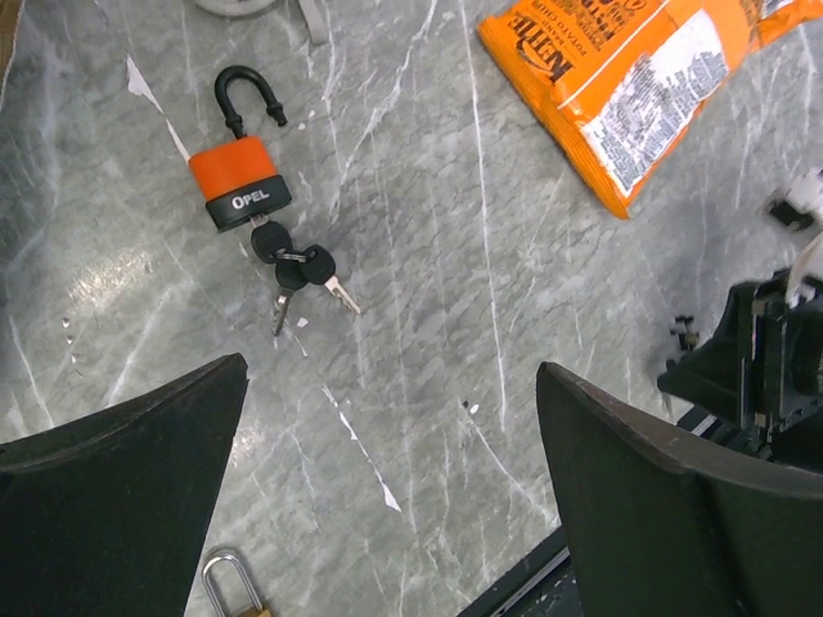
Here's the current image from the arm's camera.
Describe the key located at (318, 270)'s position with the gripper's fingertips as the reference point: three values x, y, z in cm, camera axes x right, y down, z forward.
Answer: (-5.1, -4.3, 16.3)
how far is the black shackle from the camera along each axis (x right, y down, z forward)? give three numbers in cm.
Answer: (-10.0, -14.0, 29.0)
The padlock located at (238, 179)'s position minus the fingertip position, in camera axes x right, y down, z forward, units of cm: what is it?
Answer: (-8.9, -9.1, 12.8)
